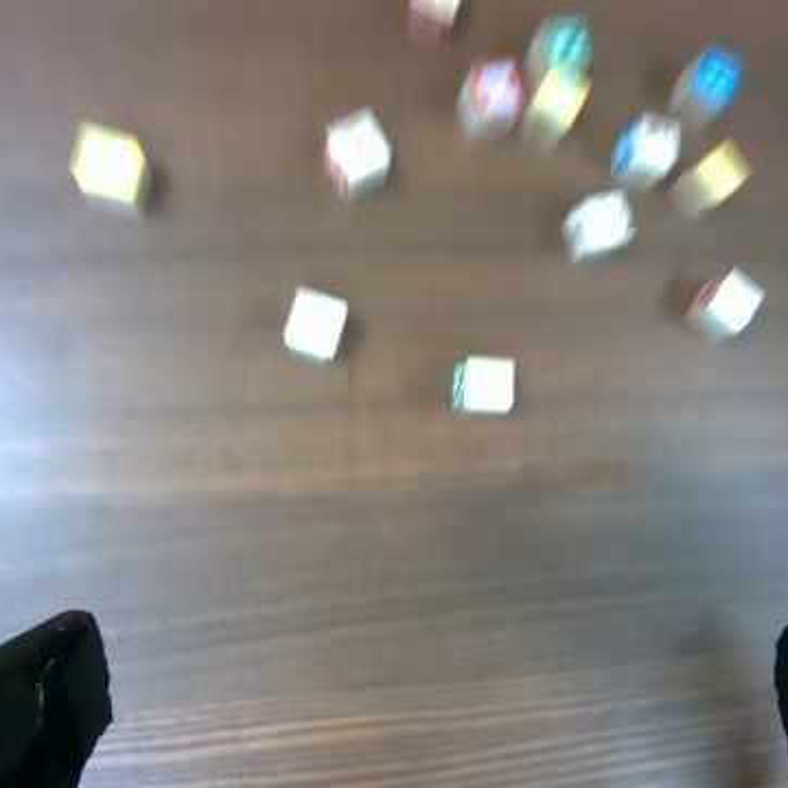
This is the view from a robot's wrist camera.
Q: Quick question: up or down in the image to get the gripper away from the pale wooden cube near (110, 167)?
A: down
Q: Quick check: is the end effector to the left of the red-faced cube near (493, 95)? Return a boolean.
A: true
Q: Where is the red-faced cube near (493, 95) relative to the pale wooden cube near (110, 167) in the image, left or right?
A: right
